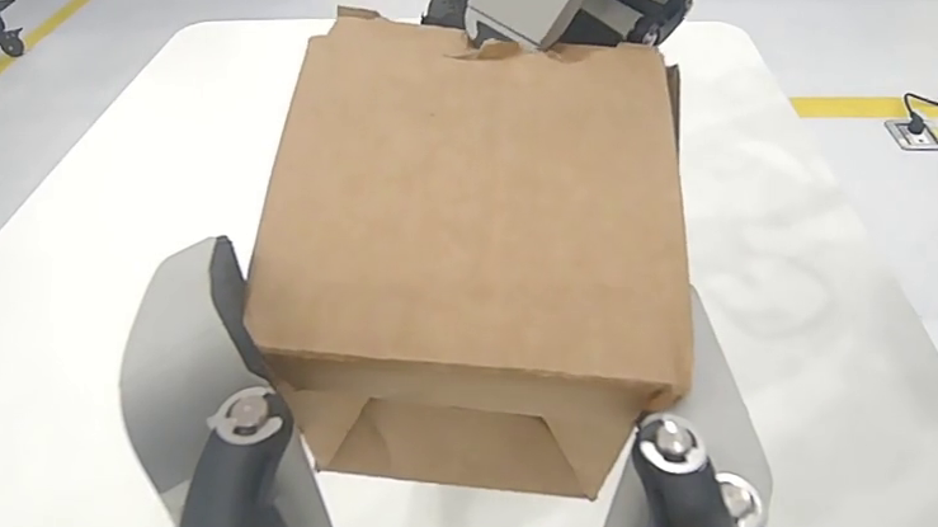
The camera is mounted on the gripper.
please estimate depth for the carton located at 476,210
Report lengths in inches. Somewhere near 4.5 in.
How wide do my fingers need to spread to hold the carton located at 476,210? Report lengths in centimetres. About 7.9 cm.
